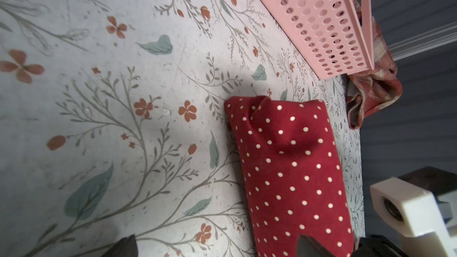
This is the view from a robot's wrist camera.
1. For alignment with the dotted cloth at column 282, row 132, is a left correction of the hand required? Return a boolean.
false
2. Camera frame question: should the TCP go up or down to point at the dotted cloth? Answer in a sentence.
To aim directly at the dotted cloth, the end effector must shift, in its own camera frame, up.
